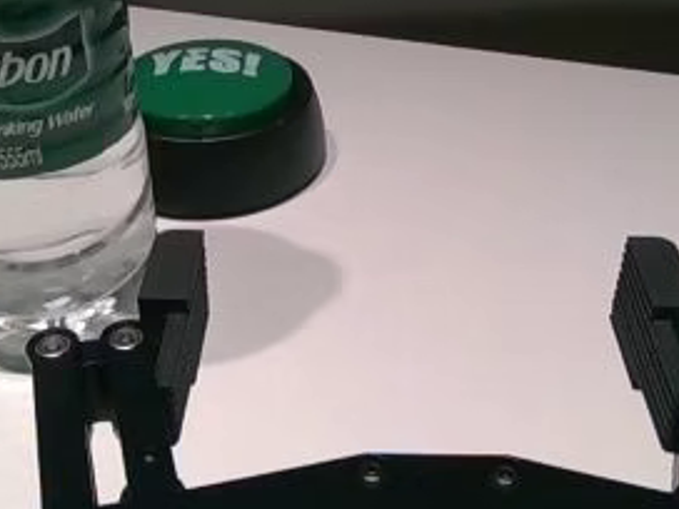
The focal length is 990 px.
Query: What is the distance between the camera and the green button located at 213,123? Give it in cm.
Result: I'd say 33.7 cm.
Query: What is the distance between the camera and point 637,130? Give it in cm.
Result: I'd say 39.7 cm.
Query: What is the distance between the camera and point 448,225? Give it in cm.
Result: I'd say 34.8 cm.
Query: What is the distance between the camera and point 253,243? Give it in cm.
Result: I'd say 34.2 cm.
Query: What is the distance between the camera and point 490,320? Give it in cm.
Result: I'd say 30.9 cm.
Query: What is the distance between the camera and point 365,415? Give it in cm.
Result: I'd say 28.0 cm.
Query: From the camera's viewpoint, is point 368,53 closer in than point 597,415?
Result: nope
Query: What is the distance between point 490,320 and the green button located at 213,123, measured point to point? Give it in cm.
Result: The distance is about 11.5 cm.
